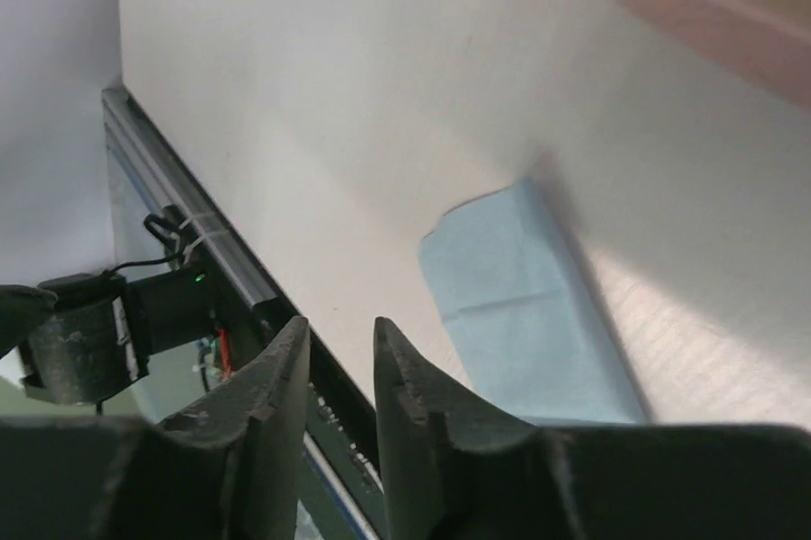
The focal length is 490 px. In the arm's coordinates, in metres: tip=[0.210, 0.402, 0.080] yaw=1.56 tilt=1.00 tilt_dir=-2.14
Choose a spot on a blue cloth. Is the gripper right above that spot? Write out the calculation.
Blue cloth: pixel (526, 329)
Spot straight below the gripper: (486, 268)
Error right in the picture: about 0.021 m
Error up in the picture: about -0.018 m
Picture right, in the arm's axes = (cos(yaw), sin(yaw)) = (cos(1.56), sin(1.56)) = (0.011, 1.000)
Picture up, in the arm's axes = (-sin(yaw), cos(yaw)) = (-1.000, 0.011)
Move = error right * picture right + error up * picture up = 0.021 * (0.011, 1.000) + (-0.018) * (-1.000, 0.011) = (0.018, 0.021) m
New position = tip + move = (0.210, 0.402) + (0.018, 0.021) = (0.228, 0.423) m
Distance to move = sqrt(0.018^2 + 0.021^2) = 0.028 m
Lined up (within 0.02 m)? 0.028 >= 0.02, so no
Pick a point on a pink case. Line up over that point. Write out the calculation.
Pink case: pixel (758, 34)
Spot straight below the gripper: (486, 268)
Error right in the picture: about 0.063 m
Error up in the picture: about 0.082 m
Picture right, in the arm's axes = (cos(yaw), sin(yaw)) = (cos(1.56), sin(1.56)) = (0.011, 1.000)
Picture up, in the arm's axes = (-sin(yaw), cos(yaw)) = (-1.000, 0.011)
Move = error right * picture right + error up * picture up = 0.063 * (0.011, 1.000) + 0.082 * (-1.000, 0.011) = (-0.081, 0.064) m
New position = tip + move = (0.210, 0.402) + (-0.081, 0.064) = (0.129, 0.466) m
Distance to move = sqrt((-0.081)^2 + 0.064^2) = 0.103 m
Lined up already (within 0.02 m)? 0.103 >= 0.02, so no
